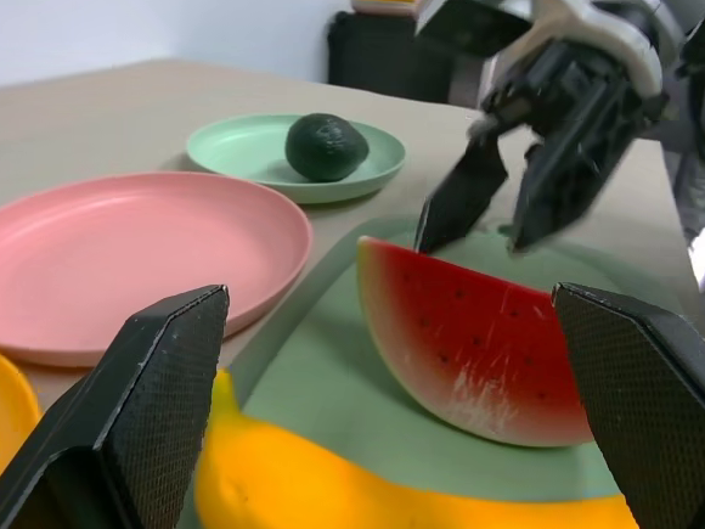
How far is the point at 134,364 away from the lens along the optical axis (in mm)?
64

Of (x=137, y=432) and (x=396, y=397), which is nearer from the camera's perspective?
(x=137, y=432)

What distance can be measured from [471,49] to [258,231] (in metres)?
0.174

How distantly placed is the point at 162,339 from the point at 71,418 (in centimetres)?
1.6

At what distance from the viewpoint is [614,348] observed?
0.079 m

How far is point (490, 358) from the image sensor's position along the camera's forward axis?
17.7 cm

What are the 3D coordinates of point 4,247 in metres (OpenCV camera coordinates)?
(-0.213, -0.010, 0.288)

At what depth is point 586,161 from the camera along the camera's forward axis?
6.69 inches

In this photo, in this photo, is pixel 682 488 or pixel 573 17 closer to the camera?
pixel 682 488

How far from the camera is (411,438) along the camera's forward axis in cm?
18.6

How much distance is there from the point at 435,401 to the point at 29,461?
159 mm

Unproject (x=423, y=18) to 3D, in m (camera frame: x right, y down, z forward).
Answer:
(0.031, -0.106, 0.204)

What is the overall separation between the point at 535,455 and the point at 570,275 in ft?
0.462

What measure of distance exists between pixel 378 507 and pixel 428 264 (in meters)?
0.085

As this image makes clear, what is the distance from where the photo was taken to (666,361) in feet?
0.215

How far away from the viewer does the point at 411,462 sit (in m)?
0.177

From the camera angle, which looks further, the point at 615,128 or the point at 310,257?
the point at 310,257

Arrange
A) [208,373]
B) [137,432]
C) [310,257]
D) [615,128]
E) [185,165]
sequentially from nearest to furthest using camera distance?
[137,432]
[208,373]
[615,128]
[310,257]
[185,165]

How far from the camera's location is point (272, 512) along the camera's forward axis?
0.125m

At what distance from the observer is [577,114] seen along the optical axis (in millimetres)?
172

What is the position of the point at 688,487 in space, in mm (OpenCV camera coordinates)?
(43, 29, 62)

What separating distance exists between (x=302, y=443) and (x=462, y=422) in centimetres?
7.3

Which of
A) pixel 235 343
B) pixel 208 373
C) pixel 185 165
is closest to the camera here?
pixel 208 373
